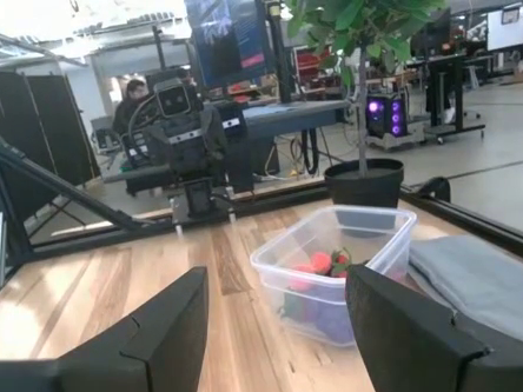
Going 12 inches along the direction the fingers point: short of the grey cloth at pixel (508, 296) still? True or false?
false
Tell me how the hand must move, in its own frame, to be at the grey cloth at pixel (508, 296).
0.250 metres right, then 0.151 metres down, then 0.227 metres forward
